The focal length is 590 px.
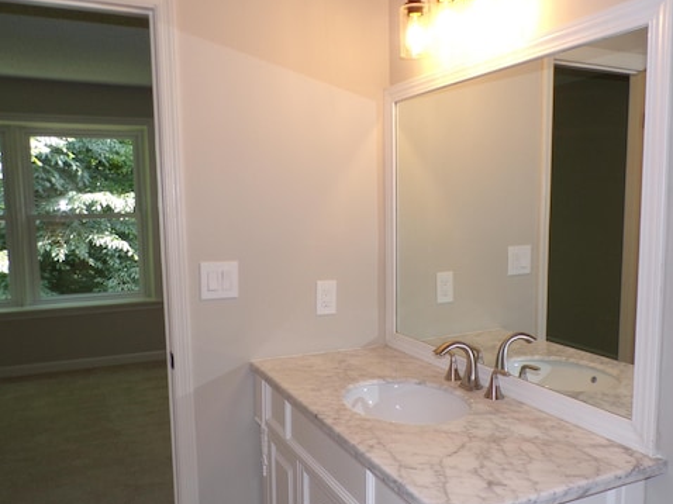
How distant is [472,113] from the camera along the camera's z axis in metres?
1.86

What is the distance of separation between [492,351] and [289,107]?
3.46 ft

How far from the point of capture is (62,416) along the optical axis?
424 centimetres

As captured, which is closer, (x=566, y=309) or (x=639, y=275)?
(x=639, y=275)

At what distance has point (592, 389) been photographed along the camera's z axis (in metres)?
1.37

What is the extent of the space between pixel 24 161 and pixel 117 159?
752 millimetres

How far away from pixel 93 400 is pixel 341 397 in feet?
11.5

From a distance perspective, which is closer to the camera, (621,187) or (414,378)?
(621,187)

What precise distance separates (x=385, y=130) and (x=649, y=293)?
47.4 inches

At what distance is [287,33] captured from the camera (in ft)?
6.60

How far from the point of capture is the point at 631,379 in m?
1.26

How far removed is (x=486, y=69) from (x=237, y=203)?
0.90 metres

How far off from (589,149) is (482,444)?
2.51ft

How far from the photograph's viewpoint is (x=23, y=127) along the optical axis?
17.2ft

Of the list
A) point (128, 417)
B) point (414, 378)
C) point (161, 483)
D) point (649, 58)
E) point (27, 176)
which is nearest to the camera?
point (649, 58)

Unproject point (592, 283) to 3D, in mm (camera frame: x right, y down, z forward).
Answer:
(637, 79, 1425)

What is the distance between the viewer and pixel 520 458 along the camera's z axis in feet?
4.02

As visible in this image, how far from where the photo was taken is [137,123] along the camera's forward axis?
5.57 metres

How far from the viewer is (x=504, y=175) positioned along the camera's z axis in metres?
1.77

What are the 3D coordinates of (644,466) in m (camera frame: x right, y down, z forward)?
(0.63, 0.44, 1.16)

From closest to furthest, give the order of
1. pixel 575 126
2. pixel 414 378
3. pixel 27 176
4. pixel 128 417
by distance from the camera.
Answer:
pixel 575 126 → pixel 414 378 → pixel 128 417 → pixel 27 176

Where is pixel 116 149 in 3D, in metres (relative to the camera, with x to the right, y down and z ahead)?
(-2.05, -0.95, 5.62)

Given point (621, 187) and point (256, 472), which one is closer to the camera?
point (621, 187)
